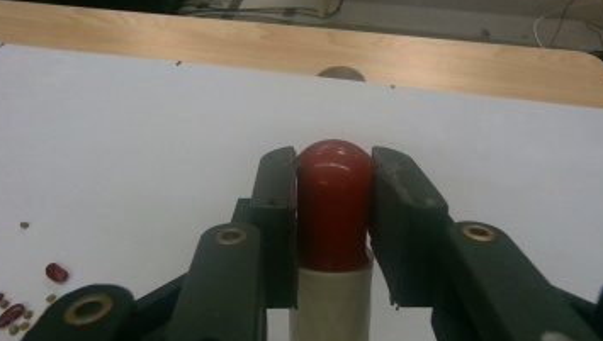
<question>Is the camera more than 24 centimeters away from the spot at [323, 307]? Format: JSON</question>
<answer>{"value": false}</answer>
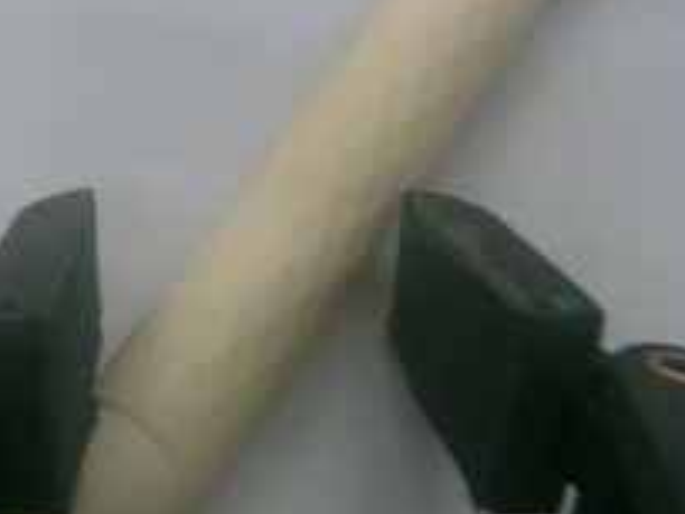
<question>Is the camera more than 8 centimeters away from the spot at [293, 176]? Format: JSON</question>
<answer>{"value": true}</answer>
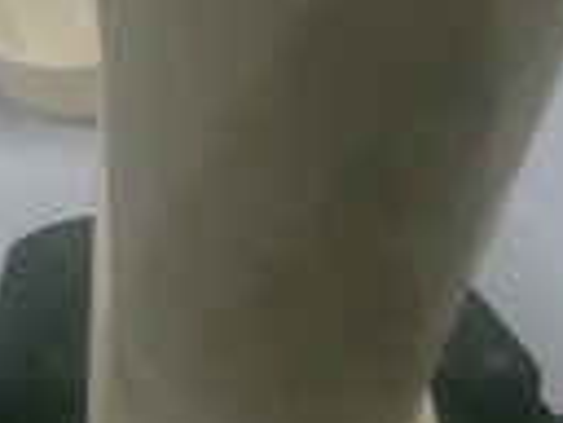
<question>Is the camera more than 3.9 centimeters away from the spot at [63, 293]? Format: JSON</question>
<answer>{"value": true}</answer>
